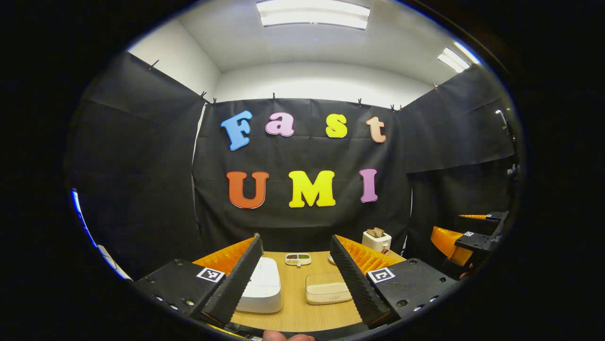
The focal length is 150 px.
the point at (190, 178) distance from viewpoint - 91 cm
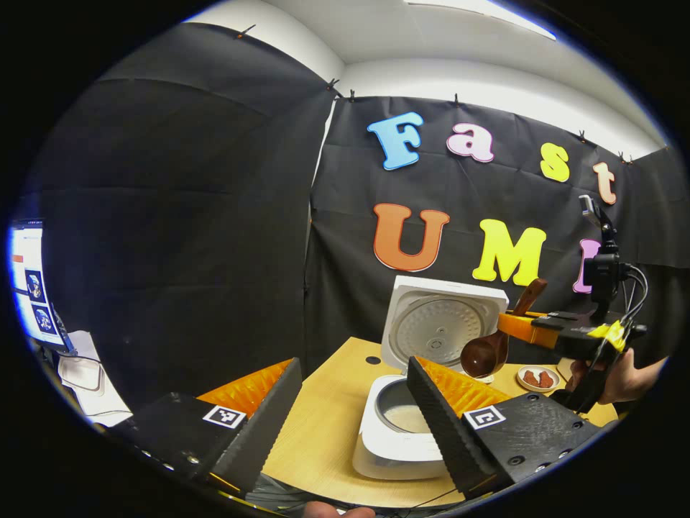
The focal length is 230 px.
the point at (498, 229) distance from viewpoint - 81 cm
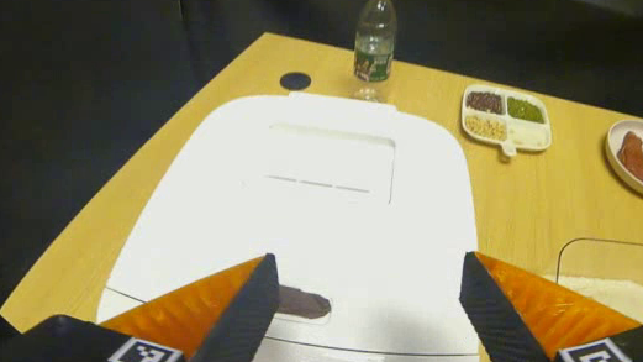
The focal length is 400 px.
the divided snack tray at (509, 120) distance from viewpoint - 58 cm
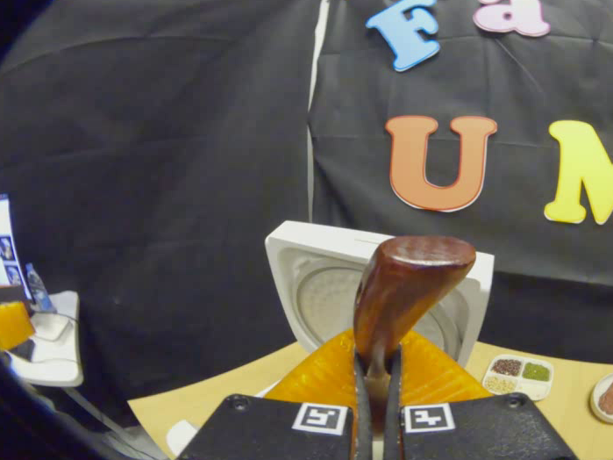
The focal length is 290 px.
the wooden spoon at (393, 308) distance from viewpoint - 8 cm
